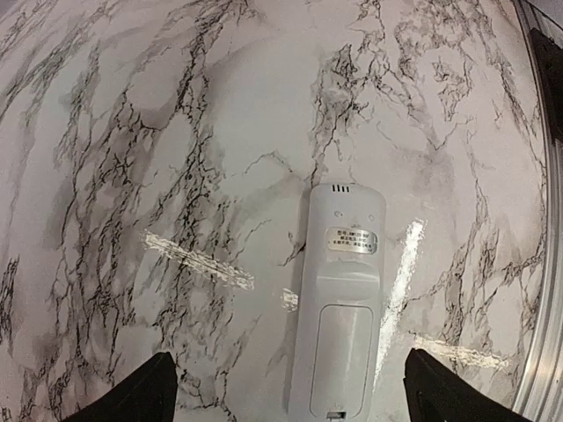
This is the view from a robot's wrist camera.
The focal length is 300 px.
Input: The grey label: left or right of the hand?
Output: right
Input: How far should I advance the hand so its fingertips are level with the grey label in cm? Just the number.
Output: 6.9
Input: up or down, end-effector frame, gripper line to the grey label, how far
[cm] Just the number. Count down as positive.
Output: -1.5
